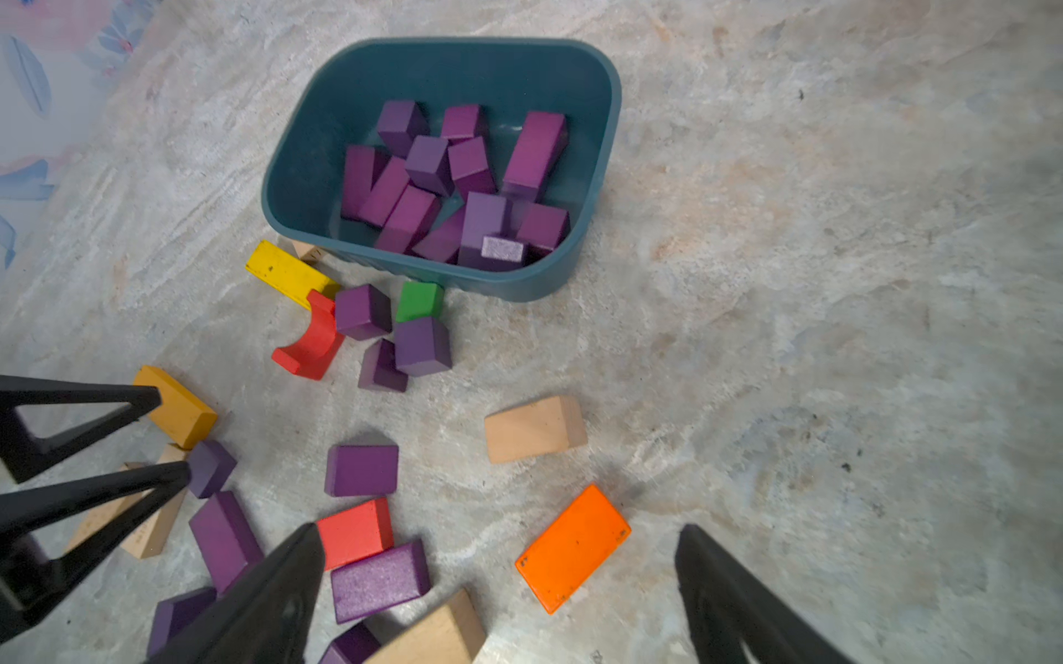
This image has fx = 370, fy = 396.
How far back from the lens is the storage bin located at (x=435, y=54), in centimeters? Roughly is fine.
approximately 28 cm

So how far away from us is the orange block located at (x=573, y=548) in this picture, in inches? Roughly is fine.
approximately 8 in

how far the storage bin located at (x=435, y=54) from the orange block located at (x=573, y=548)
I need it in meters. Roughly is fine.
approximately 0.32 m

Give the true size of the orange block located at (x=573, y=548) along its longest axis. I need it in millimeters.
approximately 63 mm

